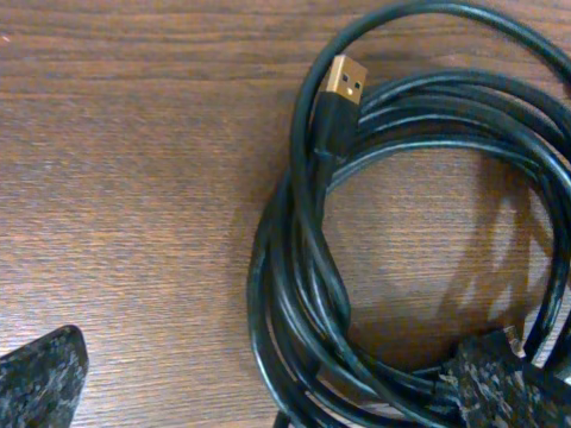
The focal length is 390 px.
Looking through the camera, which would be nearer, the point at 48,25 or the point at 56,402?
the point at 56,402

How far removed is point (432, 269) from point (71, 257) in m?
0.14

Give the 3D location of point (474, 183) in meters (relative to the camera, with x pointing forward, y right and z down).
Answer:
(0.159, 0.077, -0.012)

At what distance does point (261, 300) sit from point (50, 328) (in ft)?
0.27

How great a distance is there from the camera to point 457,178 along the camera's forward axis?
0.521 feet

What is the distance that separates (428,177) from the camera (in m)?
0.16

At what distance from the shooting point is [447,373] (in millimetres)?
150

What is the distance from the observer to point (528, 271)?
162 mm

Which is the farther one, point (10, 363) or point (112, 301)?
point (112, 301)

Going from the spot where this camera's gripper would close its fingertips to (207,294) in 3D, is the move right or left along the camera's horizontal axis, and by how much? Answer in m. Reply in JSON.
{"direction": "left", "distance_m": 0.028}

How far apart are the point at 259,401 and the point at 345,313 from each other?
56mm

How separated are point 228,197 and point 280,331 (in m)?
0.05

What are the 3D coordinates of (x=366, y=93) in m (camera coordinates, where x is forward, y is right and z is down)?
(0.142, 0.030, -0.044)

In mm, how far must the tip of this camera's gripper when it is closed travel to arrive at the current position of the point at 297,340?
50

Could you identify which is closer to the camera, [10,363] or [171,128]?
[10,363]

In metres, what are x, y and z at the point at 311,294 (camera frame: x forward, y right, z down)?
(0.133, 0.009, 0.027)

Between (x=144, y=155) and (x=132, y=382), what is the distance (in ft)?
0.29

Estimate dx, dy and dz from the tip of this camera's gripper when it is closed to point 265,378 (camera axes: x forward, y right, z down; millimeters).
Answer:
(48, -5, 27)

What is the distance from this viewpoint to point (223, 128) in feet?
0.49

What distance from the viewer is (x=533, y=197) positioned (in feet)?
0.53

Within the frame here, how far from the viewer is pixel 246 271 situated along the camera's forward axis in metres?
0.15

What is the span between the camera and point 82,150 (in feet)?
0.48

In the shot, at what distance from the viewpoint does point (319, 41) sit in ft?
0.50

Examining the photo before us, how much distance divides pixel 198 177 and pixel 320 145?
5.3 cm

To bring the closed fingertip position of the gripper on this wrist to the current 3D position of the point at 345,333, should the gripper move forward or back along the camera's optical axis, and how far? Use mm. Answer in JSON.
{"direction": "forward", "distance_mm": 39}
